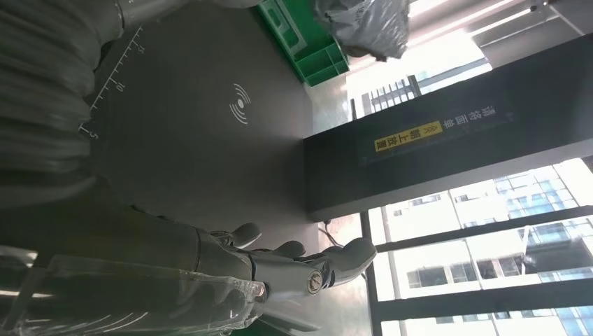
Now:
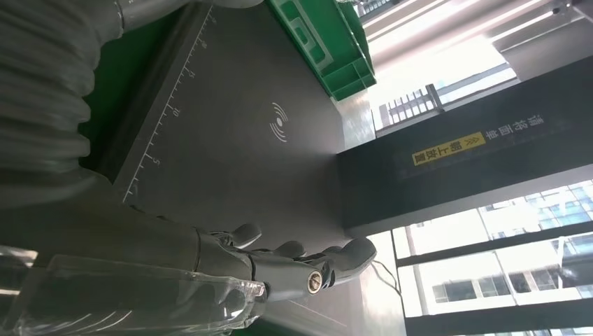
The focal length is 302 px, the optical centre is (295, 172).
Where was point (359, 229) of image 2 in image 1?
[322, 212]
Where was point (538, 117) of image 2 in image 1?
[491, 108]
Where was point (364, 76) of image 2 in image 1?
[337, 62]
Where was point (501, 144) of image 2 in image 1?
[457, 133]
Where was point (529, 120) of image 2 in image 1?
[482, 111]
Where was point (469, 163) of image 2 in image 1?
[426, 150]
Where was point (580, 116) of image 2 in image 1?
[527, 108]
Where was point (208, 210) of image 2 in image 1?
[153, 187]
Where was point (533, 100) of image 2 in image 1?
[489, 91]
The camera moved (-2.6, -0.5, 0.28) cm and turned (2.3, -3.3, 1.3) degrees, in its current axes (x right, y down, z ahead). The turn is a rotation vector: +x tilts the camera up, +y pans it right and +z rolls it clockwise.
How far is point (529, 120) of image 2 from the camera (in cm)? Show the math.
Same point in image 1: (482, 111)
Lens distortion: small
Without the rotation = (482, 111) rotated by (-2.3, 3.3, -1.3) degrees = (504, 117)
Parallax in x = 504 - 529 = -25 px
Pixels from centre = 504 - 295 = 209 px
Depth = (focal length · move right - pixels from centre · move ahead) / parallax = (302 · (-2.6) - 209 · 0.28) / (-25) = (-785.2 - 58.52) / (-25) = -843.72 / (-25) = 33.7 cm
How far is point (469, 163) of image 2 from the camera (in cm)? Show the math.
Same point in image 1: (426, 150)
Lens distortion: small
Without the rotation = (426, 150) rotated by (-2.3, 3.3, -1.3) degrees = (446, 158)
Parallax in x = 446 - 469 = -23 px
Pixels from centre = 446 - 295 = 151 px
Depth = (focal length · move right - pixels from centre · move ahead) / parallax = (302 · (-2.6) - 151 · 0.28) / (-23) = (-785.2 - 42.28) / (-23) = -827.48 / (-23) = 36.0 cm
